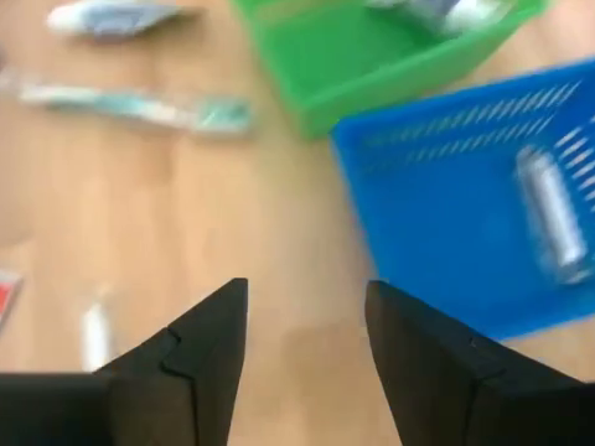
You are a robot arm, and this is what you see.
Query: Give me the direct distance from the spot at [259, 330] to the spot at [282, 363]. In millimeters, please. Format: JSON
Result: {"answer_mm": 21}
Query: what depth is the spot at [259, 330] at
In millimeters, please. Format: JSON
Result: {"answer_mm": 218}
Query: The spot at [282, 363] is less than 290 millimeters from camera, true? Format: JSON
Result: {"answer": true}
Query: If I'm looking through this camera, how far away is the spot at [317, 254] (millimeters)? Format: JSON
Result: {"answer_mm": 231}
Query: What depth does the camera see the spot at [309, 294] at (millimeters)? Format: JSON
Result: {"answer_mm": 224}
